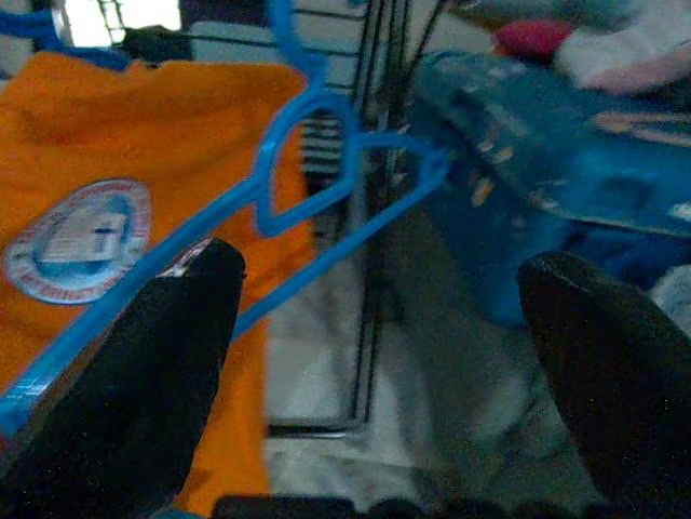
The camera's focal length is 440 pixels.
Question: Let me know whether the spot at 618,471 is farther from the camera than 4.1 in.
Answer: no

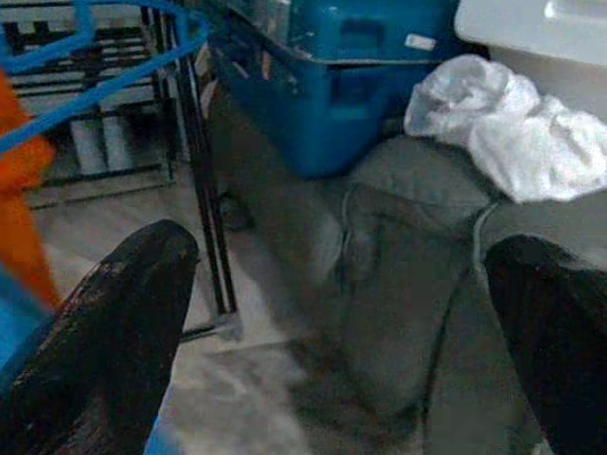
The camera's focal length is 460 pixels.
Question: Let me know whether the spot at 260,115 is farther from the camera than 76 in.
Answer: no

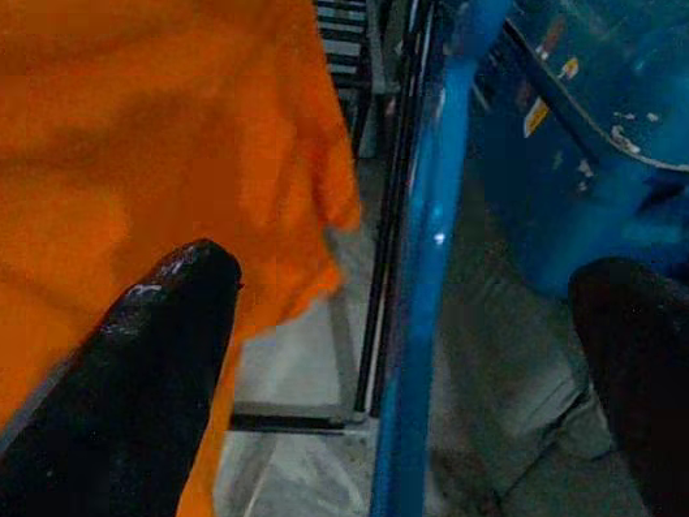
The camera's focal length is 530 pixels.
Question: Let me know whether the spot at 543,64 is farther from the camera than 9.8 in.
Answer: yes

